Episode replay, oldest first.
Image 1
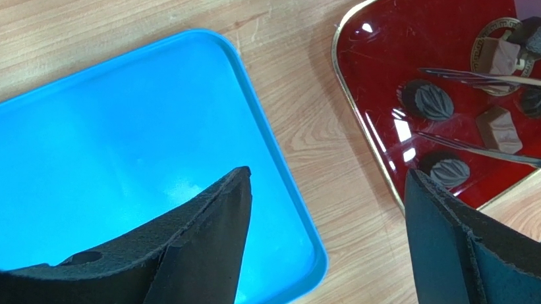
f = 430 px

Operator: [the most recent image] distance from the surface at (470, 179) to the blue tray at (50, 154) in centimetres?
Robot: 27.2
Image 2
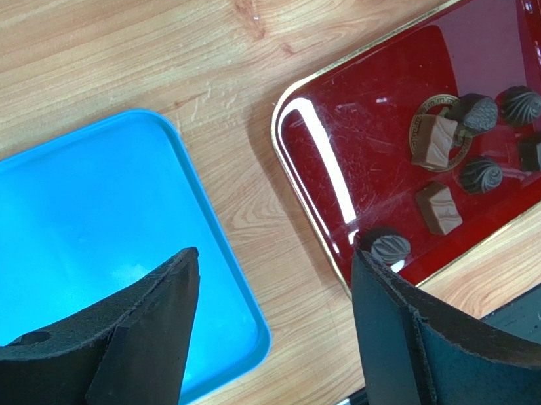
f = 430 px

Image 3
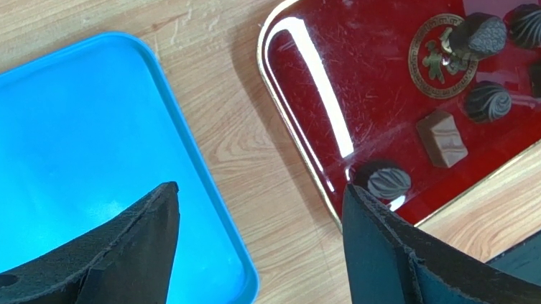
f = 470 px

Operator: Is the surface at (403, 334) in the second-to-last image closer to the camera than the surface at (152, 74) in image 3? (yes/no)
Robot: Yes
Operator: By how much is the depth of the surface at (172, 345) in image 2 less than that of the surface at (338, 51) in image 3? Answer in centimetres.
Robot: 17.5
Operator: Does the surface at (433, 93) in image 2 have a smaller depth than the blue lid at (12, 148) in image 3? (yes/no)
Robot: No
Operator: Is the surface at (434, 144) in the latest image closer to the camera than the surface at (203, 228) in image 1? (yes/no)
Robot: No
